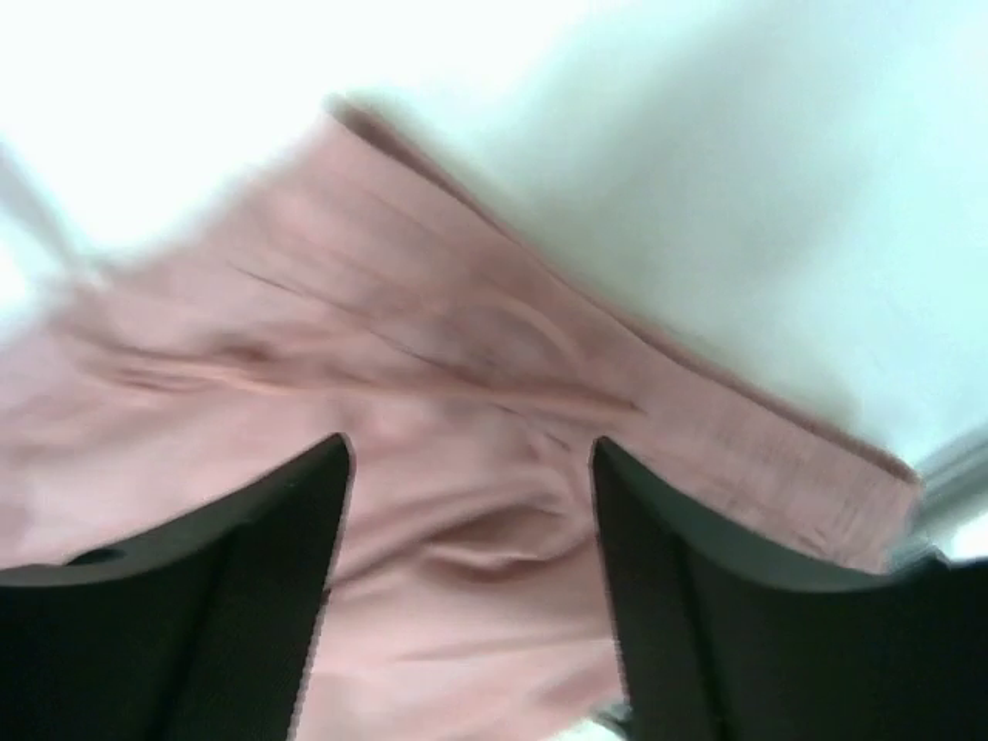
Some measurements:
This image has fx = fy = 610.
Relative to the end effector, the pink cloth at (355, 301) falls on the left.
